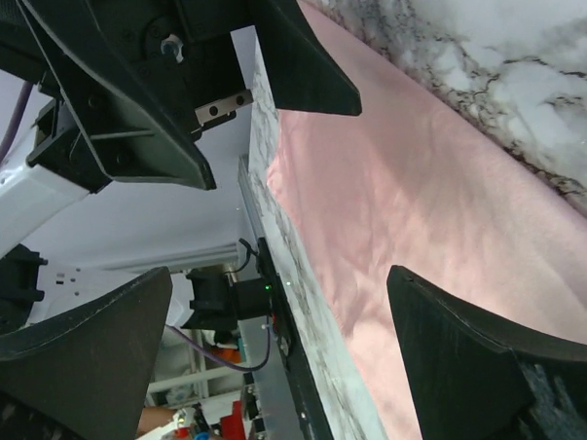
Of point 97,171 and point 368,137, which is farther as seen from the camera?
point 97,171

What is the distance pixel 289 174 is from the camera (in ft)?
1.504

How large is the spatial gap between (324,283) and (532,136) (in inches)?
10.62

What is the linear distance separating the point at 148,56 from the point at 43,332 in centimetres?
17.0

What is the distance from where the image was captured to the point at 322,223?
0.383 m

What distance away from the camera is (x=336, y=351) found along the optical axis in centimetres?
39.8

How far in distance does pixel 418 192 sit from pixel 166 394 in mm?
2416

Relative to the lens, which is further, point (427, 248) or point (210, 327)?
point (210, 327)

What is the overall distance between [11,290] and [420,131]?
439 mm

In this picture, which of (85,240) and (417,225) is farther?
(85,240)

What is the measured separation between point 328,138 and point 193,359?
210.9cm

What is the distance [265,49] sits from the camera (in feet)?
0.751

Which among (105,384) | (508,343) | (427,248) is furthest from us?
(427,248)

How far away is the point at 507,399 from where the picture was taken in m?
0.066

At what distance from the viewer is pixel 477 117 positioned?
178mm

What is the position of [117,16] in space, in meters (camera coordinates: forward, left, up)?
(0.200, 0.093, 0.108)

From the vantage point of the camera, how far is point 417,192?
0.230 m

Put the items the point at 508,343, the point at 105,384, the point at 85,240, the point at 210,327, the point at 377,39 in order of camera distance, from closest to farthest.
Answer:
the point at 508,343
the point at 105,384
the point at 377,39
the point at 210,327
the point at 85,240

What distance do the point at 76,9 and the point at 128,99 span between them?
1.78 inches

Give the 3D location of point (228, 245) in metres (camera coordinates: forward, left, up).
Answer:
(0.959, 0.163, -0.065)

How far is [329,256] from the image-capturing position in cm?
37.7

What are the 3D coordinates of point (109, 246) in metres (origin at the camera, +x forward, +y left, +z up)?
(0.848, 0.410, -0.060)

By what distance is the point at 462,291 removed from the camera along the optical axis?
0.664 ft
